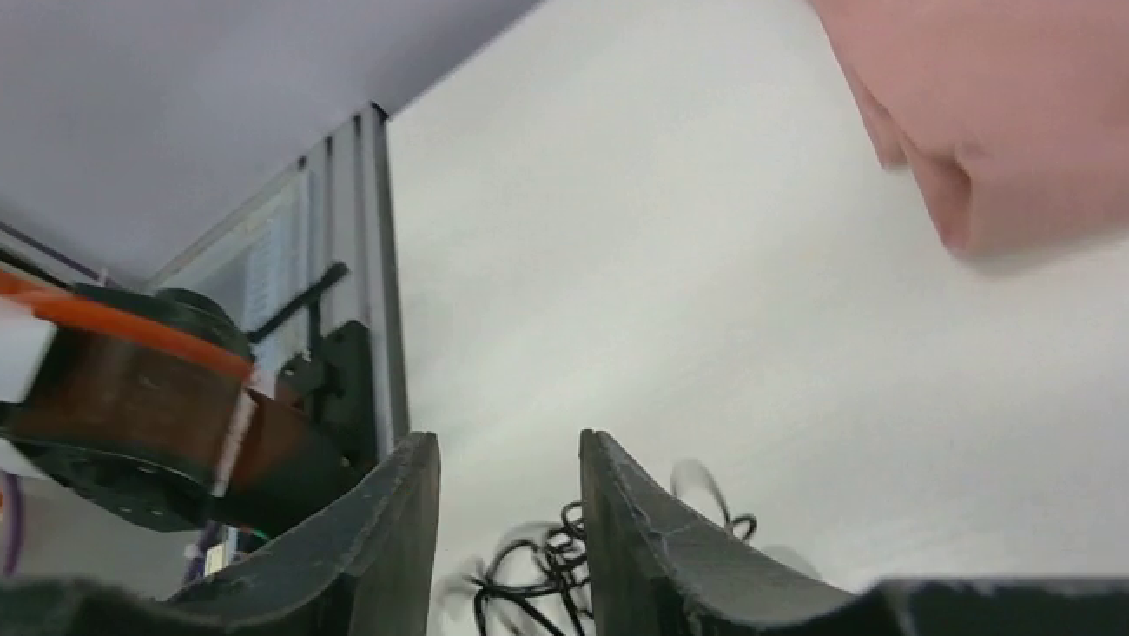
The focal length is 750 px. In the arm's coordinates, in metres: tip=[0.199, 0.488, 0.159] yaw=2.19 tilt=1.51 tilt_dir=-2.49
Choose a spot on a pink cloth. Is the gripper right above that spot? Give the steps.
Pink cloth: pixel (1046, 56)
Spot straight below the gripper: (741, 614)
Offset right in the picture ~ 0.143 m
Offset up in the picture ~ 0.149 m
Picture right, in the arm's axes = (cos(yaw), sin(yaw)) = (cos(2.19), sin(2.19)) = (-0.580, 0.814)
Picture up, in the arm's axes = (-sin(yaw), cos(yaw)) = (-0.814, -0.580)
Move = offset right * picture right + offset up * picture up = 0.143 * (-0.580, 0.814) + 0.149 * (-0.814, -0.580) = (-0.204, 0.030) m
New position = tip + move = (0.199, 0.488) + (-0.204, 0.030) = (-0.005, 0.518) m
Distance to move = sqrt((-0.204)**2 + 0.030**2) = 0.206 m
Lined up (within 0.02 m)? 0.206 >= 0.02, so no
